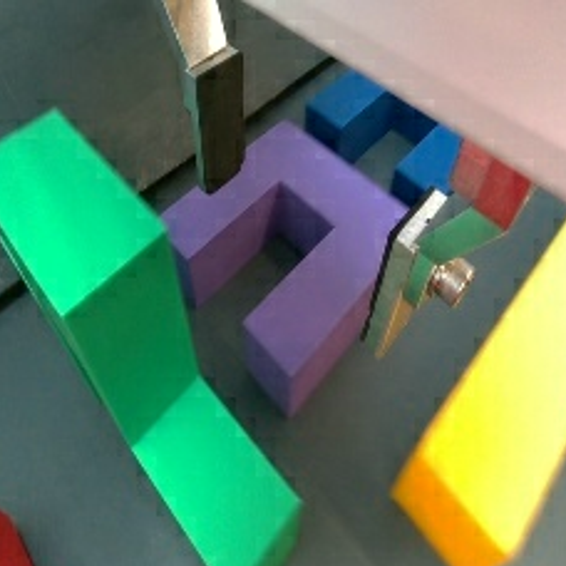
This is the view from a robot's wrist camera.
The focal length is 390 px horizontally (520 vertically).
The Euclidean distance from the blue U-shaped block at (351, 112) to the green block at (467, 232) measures one hundred sixty-five millimetres.
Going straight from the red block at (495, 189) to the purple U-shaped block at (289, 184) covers one hundred thirty-four millimetres.
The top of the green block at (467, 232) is one hundred one millimetres above the table.
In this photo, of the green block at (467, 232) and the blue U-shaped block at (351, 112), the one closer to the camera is the green block.
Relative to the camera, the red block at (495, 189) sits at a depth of ninety-one millimetres.
